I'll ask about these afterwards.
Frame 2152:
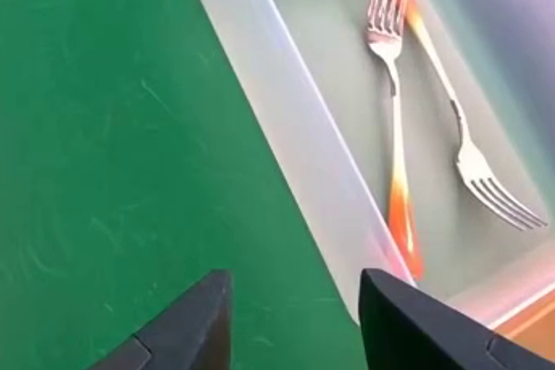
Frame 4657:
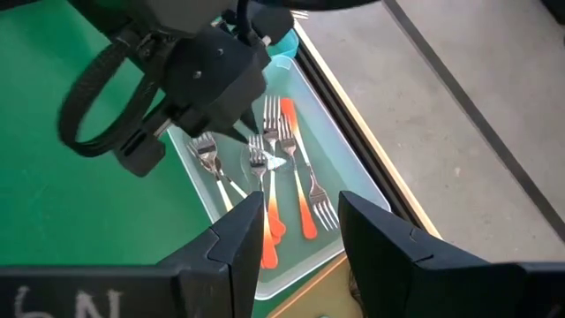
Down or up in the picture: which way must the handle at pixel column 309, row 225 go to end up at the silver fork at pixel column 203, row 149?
up
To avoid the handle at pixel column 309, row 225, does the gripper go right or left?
left
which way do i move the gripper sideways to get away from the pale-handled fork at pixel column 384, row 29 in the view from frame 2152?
left
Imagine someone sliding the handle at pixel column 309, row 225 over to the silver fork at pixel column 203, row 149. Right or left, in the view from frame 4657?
left
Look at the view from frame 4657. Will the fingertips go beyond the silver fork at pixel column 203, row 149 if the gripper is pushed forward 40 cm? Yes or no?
yes
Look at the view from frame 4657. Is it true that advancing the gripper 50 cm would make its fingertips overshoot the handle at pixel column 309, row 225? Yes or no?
yes
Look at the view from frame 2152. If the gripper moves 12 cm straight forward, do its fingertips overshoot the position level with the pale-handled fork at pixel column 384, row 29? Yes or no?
no
